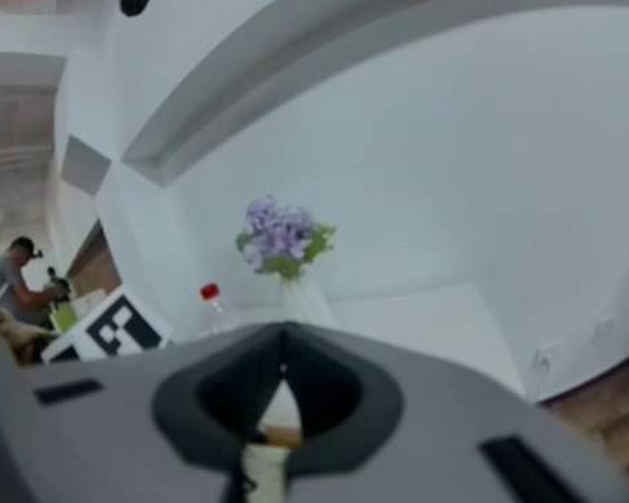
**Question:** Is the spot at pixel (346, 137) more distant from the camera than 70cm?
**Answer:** no

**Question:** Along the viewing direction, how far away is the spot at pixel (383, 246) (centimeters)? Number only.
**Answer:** 51.1

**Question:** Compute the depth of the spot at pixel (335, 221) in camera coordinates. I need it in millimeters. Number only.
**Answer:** 528

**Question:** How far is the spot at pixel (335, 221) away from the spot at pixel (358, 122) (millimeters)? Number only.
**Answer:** 246

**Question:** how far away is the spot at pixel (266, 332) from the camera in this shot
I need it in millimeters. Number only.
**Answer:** 97

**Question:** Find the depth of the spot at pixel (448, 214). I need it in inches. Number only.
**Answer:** 17.3

